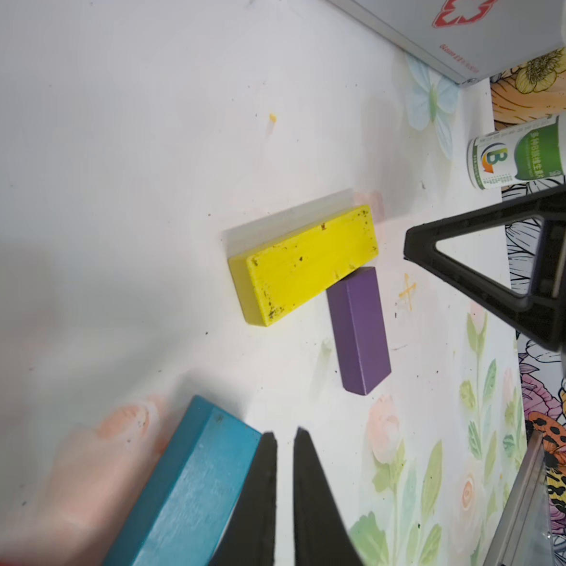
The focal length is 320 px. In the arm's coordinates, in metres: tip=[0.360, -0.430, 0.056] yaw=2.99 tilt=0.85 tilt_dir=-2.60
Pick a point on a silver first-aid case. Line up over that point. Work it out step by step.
Silver first-aid case: pixel (473, 31)
Going straight down, the gripper lands at: (230, 416)
Error right in the image ≈ 0.182 m
Error up in the image ≈ 0.211 m
Image right, in the arm's axes = (cos(yaw), sin(yaw)) = (cos(2.99), sin(2.99)) = (-0.989, 0.151)
Image up, in the arm's axes = (-sin(yaw), cos(yaw)) = (-0.151, -0.989)
Move = error right * image right + error up * image up = 0.182 * (-0.989, 0.151) + 0.211 * (-0.151, -0.989) = (-0.212, -0.181) m
New position = tip + move = (0.360, -0.430) + (-0.212, -0.181) = (0.148, -0.611) m
Distance to move = sqrt((-0.212)^2 + (-0.181)^2) = 0.279 m
Already lined up (within 0.02 m)? 0.279 >= 0.02, so no
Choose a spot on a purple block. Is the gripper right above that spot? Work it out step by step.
Purple block: pixel (354, 302)
Going straight down, the gripper lands at: (230, 416)
Error right in the image ≈ 0.075 m
Error up in the image ≈ 0.036 m
Image right, in the arm's axes = (cos(yaw), sin(yaw)) = (cos(2.99), sin(2.99)) = (-0.989, 0.151)
Image up, in the arm's axes = (-sin(yaw), cos(yaw)) = (-0.151, -0.989)
Move = error right * image right + error up * image up = 0.075 * (-0.989, 0.151) + 0.036 * (-0.151, -0.989) = (-0.080, -0.024) m
New position = tip + move = (0.360, -0.430) + (-0.080, -0.024) = (0.280, -0.454) m
Distance to move = sqrt((-0.080)^2 + (-0.024)^2) = 0.084 m
Lined up (within 0.02 m)? 0.084 >= 0.02, so no
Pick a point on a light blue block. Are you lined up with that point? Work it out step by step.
Light blue block: pixel (178, 516)
Going straight down, the gripper lands at: (230, 416)
Error right in the image ≈ -0.019 m
Error up in the image ≈ -0.025 m
Image right, in the arm's axes = (cos(yaw), sin(yaw)) = (cos(2.99), sin(2.99)) = (-0.989, 0.151)
Image up, in the arm's axes = (-sin(yaw), cos(yaw)) = (-0.151, -0.989)
Move = error right * image right + error up * image up = -0.019 * (-0.989, 0.151) + (-0.025) * (-0.151, -0.989) = (0.023, 0.022) m
New position = tip + move = (0.360, -0.430) + (0.023, 0.022) = (0.383, -0.408) m
Distance to move = sqrt(0.023^2 + 0.022^2) = 0.032 m
Lined up (within 0.02 m)? 0.032 >= 0.02, so no
